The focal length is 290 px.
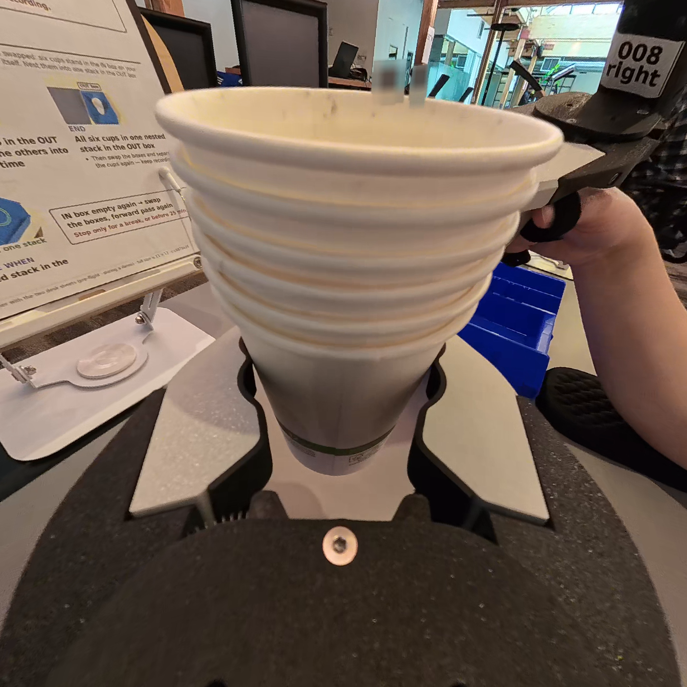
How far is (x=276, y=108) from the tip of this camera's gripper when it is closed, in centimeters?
8.8

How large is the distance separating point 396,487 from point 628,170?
29.0cm

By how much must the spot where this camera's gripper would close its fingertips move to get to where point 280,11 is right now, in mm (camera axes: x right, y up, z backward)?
(-141, 740, -504)

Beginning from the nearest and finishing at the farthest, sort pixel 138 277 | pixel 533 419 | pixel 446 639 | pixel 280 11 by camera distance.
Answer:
pixel 446 639 → pixel 533 419 → pixel 138 277 → pixel 280 11

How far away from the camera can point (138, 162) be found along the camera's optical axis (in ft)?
0.89

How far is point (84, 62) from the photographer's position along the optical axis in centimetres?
23.4

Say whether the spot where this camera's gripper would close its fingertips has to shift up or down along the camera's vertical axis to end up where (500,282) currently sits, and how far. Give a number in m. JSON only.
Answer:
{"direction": "up", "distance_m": 0.093}

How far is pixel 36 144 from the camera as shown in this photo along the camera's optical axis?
21.8cm

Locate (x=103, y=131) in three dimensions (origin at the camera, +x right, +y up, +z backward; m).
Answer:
(-0.207, 0.183, -0.248)

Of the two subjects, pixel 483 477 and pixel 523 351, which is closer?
pixel 483 477

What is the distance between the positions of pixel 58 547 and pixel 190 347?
0.39m

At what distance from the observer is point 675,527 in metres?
0.28

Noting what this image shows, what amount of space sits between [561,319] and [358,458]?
23.25 inches

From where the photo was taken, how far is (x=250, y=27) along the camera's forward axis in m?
0.63

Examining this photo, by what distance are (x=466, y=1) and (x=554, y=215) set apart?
7720 mm

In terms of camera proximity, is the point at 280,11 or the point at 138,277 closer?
the point at 138,277

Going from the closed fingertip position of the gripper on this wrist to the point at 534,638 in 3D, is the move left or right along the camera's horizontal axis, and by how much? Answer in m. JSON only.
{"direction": "right", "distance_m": 0.027}

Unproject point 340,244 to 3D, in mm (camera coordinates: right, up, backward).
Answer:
(0, 18, -51)

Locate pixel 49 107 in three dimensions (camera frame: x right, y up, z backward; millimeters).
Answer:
(-226, 181, -221)

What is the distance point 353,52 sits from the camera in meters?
2.25

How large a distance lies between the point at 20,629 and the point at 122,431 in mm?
37

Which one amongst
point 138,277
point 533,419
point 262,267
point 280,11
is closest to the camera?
point 262,267

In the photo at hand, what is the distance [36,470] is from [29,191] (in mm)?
244

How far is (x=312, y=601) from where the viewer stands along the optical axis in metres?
0.04

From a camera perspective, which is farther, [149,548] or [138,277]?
[138,277]

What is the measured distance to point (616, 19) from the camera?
417.7cm

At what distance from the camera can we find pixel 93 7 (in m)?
0.24
